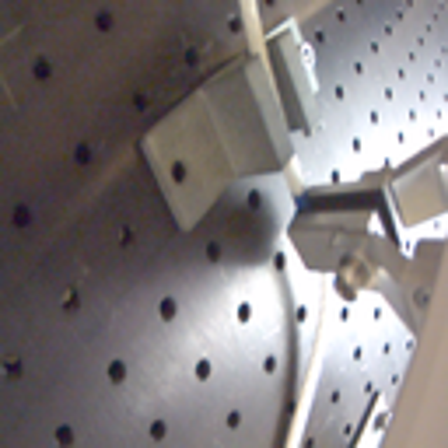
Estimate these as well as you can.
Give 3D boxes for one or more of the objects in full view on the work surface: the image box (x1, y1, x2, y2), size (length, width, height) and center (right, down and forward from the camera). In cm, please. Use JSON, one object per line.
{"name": "gray metal bracket", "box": [144, 56, 294, 231], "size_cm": [3.4, 2.9, 2.9], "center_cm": [-0.2, -1.9, 12.0]}

